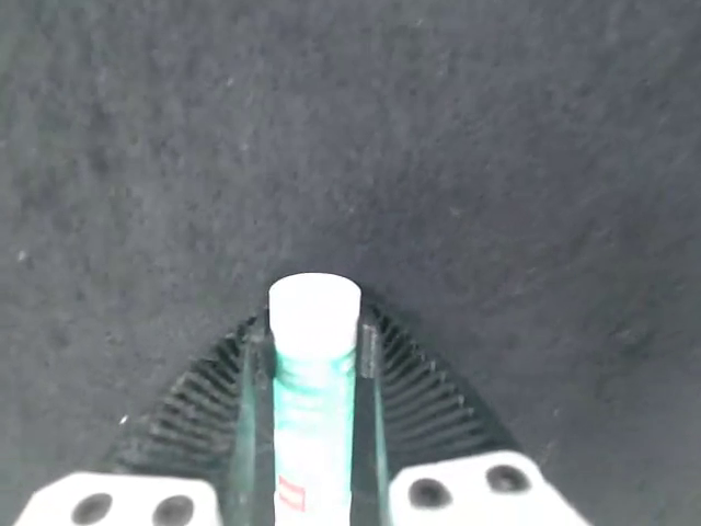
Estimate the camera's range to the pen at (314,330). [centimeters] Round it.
Approx. 11 centimeters.
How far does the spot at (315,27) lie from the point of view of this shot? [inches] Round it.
Approx. 4 inches.
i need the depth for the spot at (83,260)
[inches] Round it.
Approx. 5 inches.
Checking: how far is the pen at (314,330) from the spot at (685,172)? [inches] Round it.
Approx. 4 inches.
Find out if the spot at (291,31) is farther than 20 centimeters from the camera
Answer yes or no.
No.
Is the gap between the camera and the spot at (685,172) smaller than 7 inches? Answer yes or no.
Yes.
